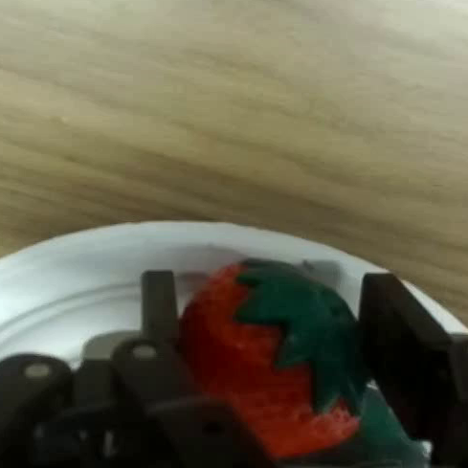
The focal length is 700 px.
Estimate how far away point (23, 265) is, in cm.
18.5
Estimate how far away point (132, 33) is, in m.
0.188
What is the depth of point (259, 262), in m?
0.168
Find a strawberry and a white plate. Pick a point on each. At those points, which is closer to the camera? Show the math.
Strawberry: at (270, 352), depth: about 14.7 cm
White plate: at (53, 295), depth: about 19.1 cm
Depths: 14.7 < 19.1
Answer: strawberry
